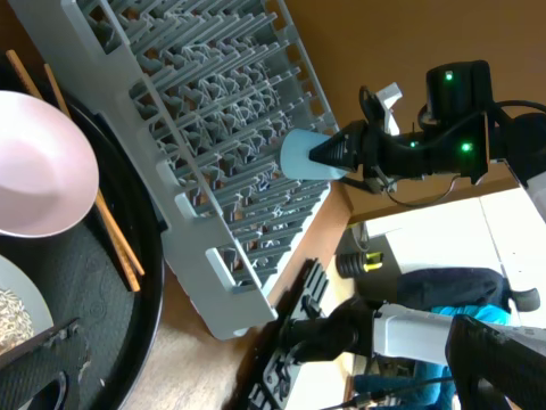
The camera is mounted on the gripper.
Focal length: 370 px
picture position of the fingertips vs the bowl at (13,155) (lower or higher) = lower
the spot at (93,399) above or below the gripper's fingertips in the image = below
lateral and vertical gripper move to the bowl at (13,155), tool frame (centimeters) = 22.8 left; 3.1 down
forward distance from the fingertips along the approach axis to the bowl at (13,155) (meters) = 0.240
